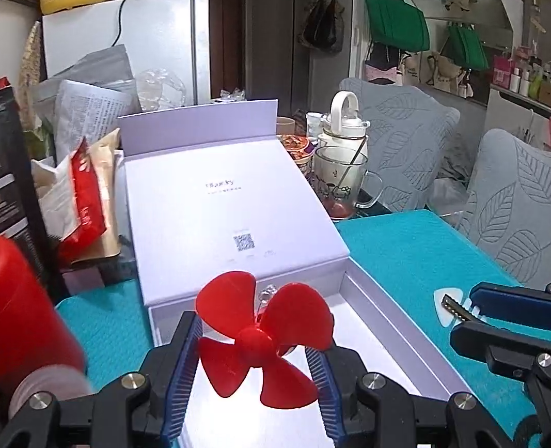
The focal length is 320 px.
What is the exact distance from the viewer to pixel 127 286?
0.341 m

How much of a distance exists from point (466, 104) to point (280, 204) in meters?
2.118

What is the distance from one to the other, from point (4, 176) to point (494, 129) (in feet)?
2.512

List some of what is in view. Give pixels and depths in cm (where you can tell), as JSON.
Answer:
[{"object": "open lilac box", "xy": [360, 297], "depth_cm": 33.4}, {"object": "glass mug", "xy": [342, 183]}, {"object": "red four-blade fan propeller", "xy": [262, 346], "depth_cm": 9.5}, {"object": "clip", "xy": [445, 305], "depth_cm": 13.4}]

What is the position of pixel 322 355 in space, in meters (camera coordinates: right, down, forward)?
(0.015, 0.041, 0.092)

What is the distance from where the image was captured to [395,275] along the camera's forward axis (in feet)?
1.300

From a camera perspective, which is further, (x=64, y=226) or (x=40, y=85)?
(x=40, y=85)

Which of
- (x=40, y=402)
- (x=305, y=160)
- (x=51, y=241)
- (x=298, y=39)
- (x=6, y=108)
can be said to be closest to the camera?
(x=40, y=402)

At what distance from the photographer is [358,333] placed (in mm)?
319

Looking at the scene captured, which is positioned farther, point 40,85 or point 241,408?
point 40,85

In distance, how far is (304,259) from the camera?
1.069 ft

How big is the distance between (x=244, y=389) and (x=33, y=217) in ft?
0.898

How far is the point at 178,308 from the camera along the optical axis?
0.277 meters

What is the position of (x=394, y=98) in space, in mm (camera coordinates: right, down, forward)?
(352, -366, 830)

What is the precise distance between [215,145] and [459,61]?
2.307 meters

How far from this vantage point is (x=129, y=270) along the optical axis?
0.350 meters

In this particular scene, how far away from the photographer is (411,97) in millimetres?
791

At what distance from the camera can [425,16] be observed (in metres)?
1.739
